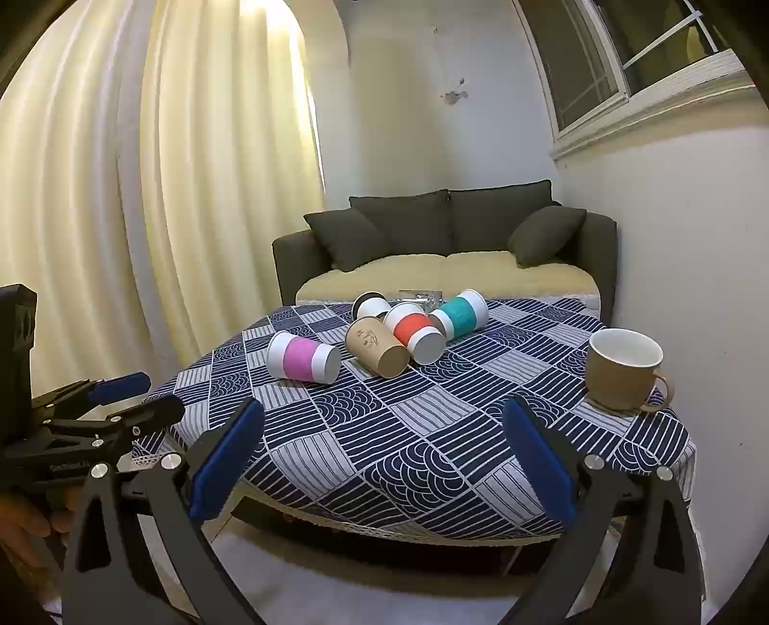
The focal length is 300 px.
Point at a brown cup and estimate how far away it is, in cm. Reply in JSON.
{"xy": [369, 341], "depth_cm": 40.8}
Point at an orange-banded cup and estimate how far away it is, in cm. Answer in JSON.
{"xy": [407, 319], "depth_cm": 44.2}
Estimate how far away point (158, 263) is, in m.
0.78
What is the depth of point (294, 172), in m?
1.56
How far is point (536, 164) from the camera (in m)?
1.27
